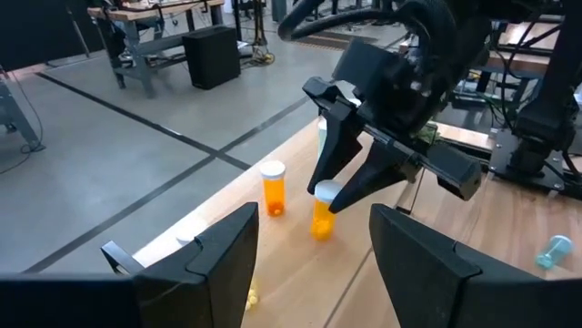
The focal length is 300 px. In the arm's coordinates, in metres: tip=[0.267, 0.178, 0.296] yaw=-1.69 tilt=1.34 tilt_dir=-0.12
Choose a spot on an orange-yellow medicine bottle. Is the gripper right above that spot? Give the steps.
Orange-yellow medicine bottle: at (271, 168)
Spot straight below the gripper: below the picture
Gap right in the picture: about -0.035 m
Gap up in the picture: about 0.178 m
Picture right, in the arm's axes = (cos(yaw), sin(yaw)) = (cos(-1.69), sin(-1.69)) = (-0.119, -0.993)
Picture up, in the arm's axes = (-sin(yaw), cos(yaw)) = (0.993, -0.119)
Move = gap right * picture right + gap up * picture up = -0.035 * (-0.119, -0.993) + 0.178 * (0.993, -0.119) = (0.181, 0.014) m
New position = tip + move = (0.267, 0.178) + (0.181, 0.014) = (0.448, 0.192) m
Length of the move = sqrt(0.181^2 + 0.014^2) = 0.182 m
Lined up (within 0.02 m)? 0.182 >= 0.02, so no
